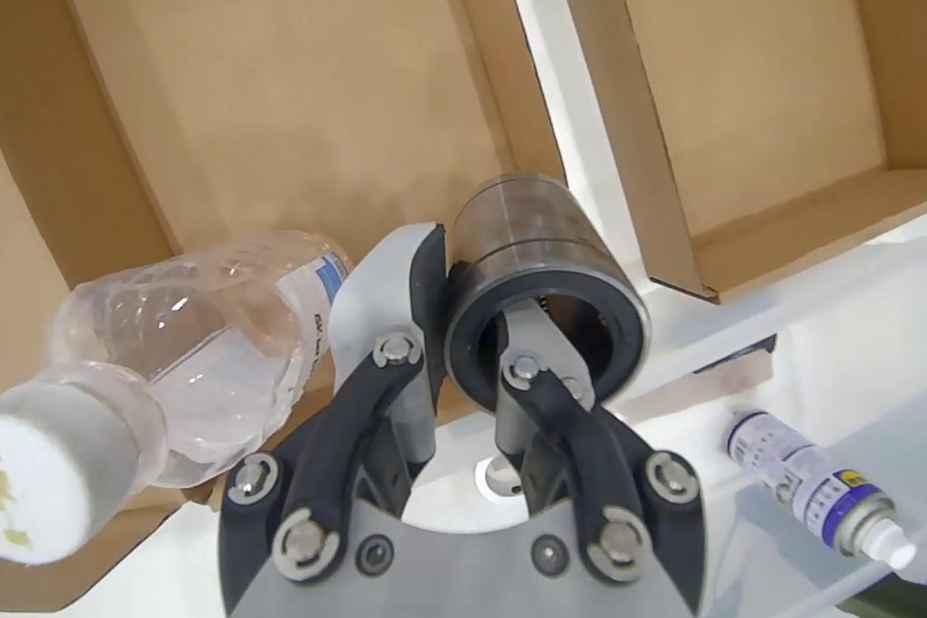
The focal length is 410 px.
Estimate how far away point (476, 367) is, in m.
0.119
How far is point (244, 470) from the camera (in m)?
0.074
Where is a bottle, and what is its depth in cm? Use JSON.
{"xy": [178, 363], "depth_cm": 9.4}
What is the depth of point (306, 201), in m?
0.233
